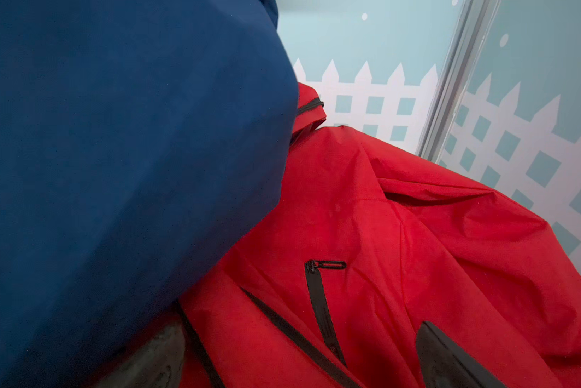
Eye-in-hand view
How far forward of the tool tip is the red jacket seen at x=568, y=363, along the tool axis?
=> Around 0.050 metres forward.
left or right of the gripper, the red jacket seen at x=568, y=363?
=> Right for the red jacket seen at x=568, y=363.
